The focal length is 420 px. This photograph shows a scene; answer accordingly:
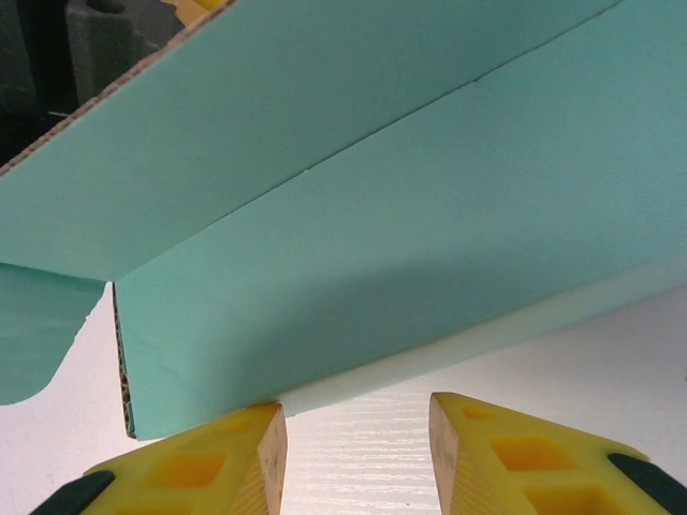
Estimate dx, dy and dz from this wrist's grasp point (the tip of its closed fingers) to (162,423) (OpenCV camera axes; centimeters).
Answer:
(-4.4, 0.4, 0.5)

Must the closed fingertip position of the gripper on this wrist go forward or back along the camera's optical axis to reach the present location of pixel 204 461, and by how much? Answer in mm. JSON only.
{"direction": "back", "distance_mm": 22}

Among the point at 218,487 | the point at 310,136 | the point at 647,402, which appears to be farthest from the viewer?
the point at 647,402

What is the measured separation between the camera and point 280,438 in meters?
0.090

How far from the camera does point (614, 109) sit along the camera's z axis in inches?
2.84

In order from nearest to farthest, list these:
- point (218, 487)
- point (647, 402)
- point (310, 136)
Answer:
1. point (218, 487)
2. point (310, 136)
3. point (647, 402)

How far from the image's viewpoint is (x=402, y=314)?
0.081 meters

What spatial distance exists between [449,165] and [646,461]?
5.7 centimetres

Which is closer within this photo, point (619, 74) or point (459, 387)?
point (619, 74)

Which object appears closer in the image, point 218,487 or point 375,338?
point 218,487

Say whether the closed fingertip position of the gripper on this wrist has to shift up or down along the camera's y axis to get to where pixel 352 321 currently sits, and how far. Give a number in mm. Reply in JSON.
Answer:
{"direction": "up", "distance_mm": 23}

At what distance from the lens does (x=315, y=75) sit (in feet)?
0.227

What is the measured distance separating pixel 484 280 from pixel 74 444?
0.262 m

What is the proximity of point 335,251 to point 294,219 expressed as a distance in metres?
0.012

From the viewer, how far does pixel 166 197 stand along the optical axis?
0.086 m

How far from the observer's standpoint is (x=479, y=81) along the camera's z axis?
0.260 feet

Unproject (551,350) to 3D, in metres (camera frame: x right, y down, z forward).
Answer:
(0.075, 0.034, 0.153)

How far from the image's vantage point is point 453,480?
7.5 centimetres

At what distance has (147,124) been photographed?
6.9 centimetres

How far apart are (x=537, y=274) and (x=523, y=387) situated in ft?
0.319

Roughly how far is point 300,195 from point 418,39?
0.126 feet

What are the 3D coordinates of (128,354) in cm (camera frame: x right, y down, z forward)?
(-5.4, 2.4, 10.4)

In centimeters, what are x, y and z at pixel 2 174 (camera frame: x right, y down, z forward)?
(-5.8, -1.4, 7.0)

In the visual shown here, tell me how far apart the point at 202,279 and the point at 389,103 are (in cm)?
5.7

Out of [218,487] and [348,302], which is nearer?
[218,487]

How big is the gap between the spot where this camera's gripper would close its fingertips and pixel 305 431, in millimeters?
101

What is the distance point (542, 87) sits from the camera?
0.076 m
